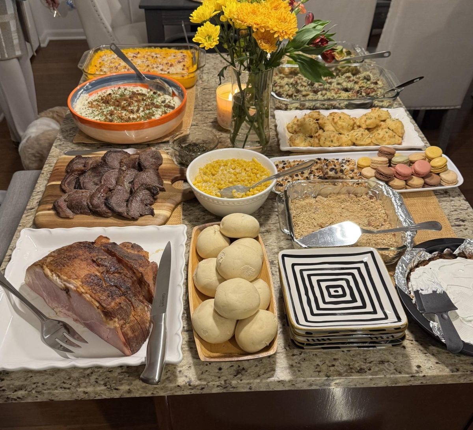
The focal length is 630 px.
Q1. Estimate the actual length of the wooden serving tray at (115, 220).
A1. 0.33 m

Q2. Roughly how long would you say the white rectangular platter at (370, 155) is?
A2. 0.45 m

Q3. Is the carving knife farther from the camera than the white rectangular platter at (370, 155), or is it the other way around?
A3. The white rectangular platter

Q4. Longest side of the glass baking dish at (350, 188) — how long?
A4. 0.28 m

